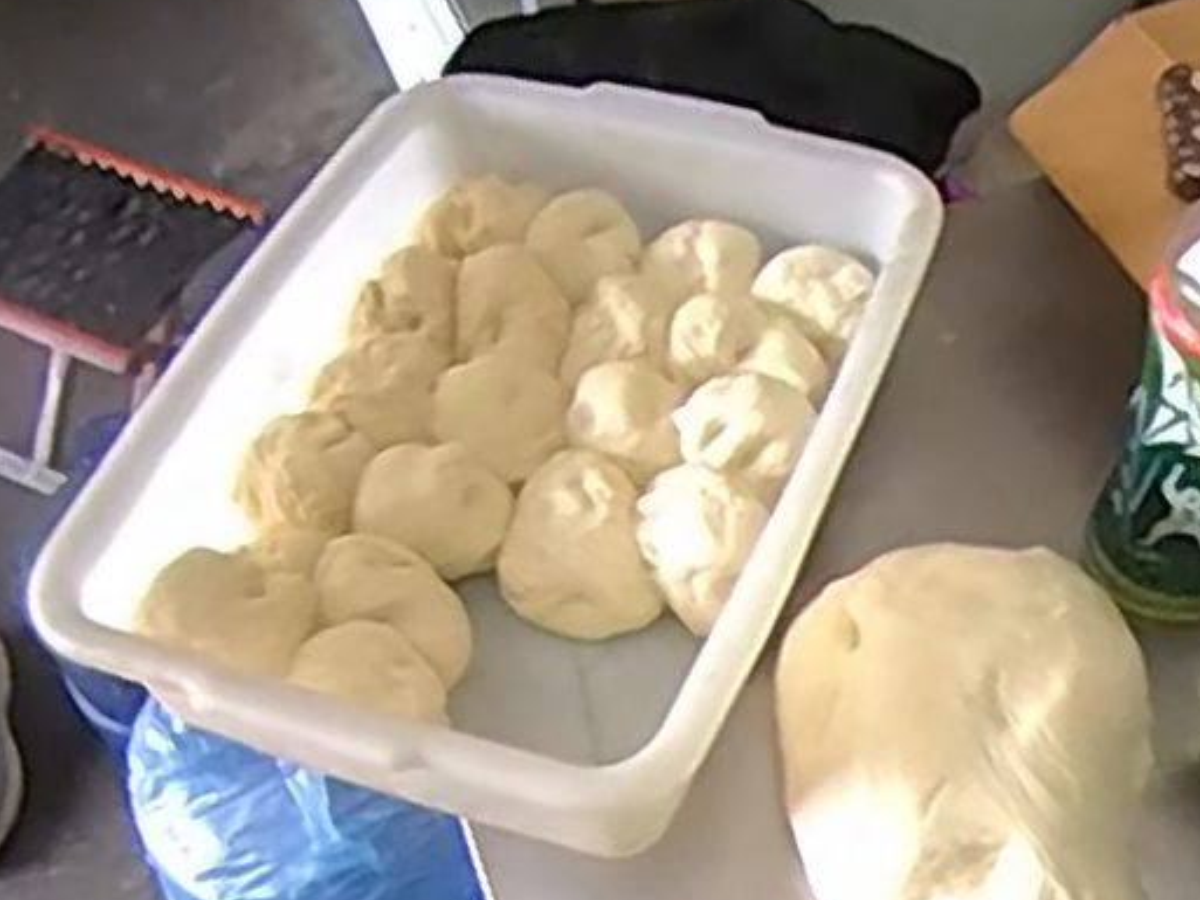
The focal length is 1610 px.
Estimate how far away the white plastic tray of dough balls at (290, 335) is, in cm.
67.9
